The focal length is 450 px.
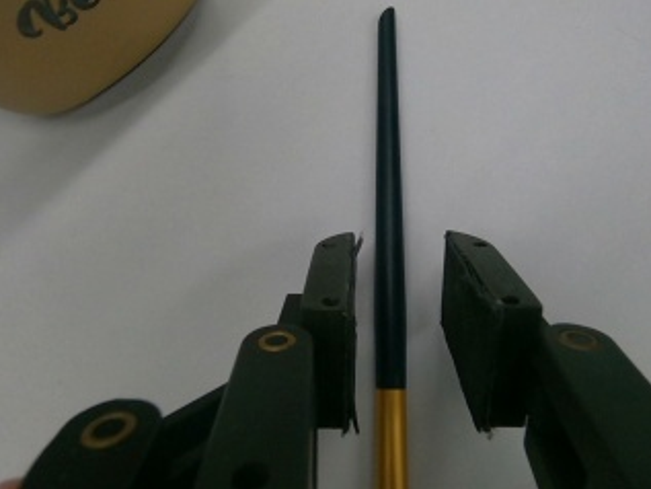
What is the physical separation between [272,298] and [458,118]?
0.242ft

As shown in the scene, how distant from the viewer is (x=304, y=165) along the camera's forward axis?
5.06 inches

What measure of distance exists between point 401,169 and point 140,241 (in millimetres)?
77

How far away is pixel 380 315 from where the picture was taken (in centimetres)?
11.5

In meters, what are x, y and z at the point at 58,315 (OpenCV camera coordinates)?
(-0.074, 0.020, 0.127)

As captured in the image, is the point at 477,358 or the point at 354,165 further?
the point at 354,165

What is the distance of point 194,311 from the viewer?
12.3 centimetres

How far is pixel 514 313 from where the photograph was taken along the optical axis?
68mm

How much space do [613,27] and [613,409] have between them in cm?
12.5

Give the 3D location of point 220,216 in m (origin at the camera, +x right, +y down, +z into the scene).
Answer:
(-0.029, -0.008, 0.128)

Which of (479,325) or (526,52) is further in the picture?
(526,52)

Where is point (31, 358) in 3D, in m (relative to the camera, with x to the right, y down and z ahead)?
(-0.080, 0.031, 0.126)

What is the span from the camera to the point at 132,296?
126 mm

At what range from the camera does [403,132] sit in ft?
0.42

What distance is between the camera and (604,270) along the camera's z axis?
4.45 inches

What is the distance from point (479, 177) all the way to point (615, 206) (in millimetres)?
37

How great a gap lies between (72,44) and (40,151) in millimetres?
39

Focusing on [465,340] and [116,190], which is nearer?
[465,340]

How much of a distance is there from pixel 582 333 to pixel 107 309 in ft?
0.38

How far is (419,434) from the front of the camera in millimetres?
110

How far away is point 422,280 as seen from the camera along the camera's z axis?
0.12 meters
